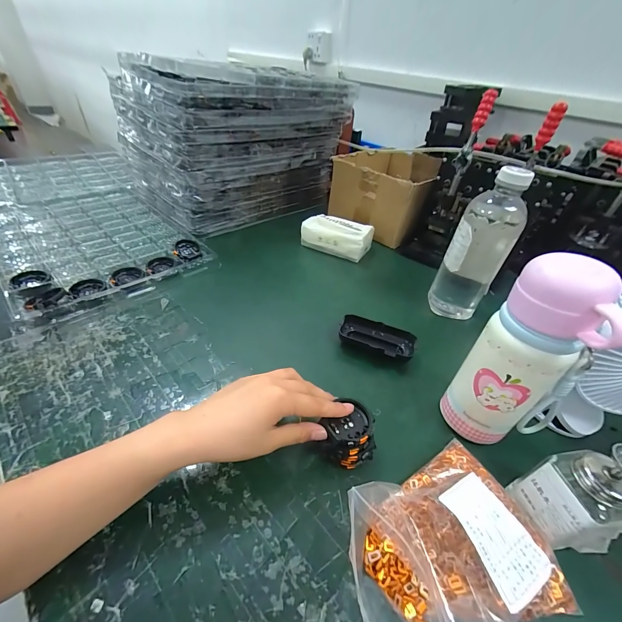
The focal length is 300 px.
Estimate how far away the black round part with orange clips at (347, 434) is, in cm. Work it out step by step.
Opposite edges: (347, 398), (347, 469)
Physical size ≈ 7.3 cm
Apparent size = 469 − 398 = 71 px
Distance from the camera = focal length × physical size ÷ apparent size = 300 × 7.3 ÷ 71 = 30.8 cm
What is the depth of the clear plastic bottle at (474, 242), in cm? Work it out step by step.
Opposite edges: (523, 168), (440, 315)
Physical size ≈ 26.2 cm
Apparent size = √((523 − 440)² + (315 − 168)²) = 169 px
Distance from the camera = focal length × physical size ÷ apparent size = 300 × 26.2 ÷ 169 = 46.5 cm
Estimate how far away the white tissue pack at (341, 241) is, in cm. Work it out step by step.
Opposite edges: (301, 228), (371, 246)
Physical size ≈ 16.0 cm
Apparent size = √((371 − 301)² + (246 − 228)²) = 72 px
Distance from the camera = focal length × physical size ÷ apparent size = 300 × 16.0 ÷ 72 = 66.7 cm
